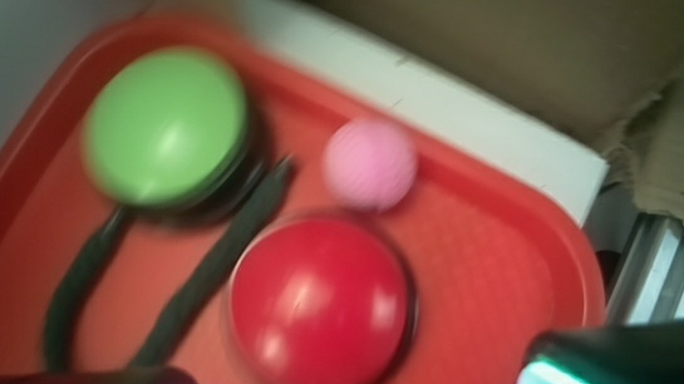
the green button grasp width ... 7.7 cm
width of the pale pink textured ball ... 4.1 cm
camera-to-pale pink textured ball distance ... 17.3 cm
